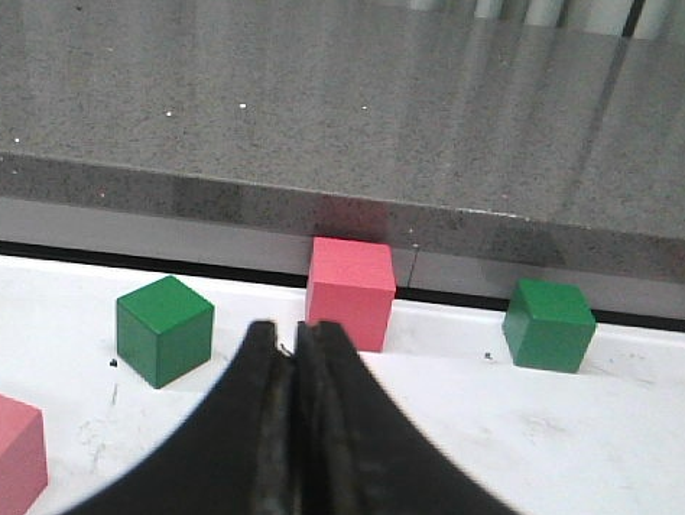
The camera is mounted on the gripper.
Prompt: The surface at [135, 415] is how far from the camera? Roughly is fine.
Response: The surface at [135, 415] sits about 46 cm away.

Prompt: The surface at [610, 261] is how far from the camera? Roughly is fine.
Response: The surface at [610, 261] sits about 58 cm away.

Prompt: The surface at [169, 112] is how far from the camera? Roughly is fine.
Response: The surface at [169, 112] sits about 63 cm away.

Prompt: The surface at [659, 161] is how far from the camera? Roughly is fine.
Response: The surface at [659, 161] sits about 70 cm away.

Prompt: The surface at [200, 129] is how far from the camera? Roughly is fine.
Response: The surface at [200, 129] sits about 61 cm away.

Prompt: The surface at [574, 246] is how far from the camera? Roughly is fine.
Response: The surface at [574, 246] sits about 58 cm away.

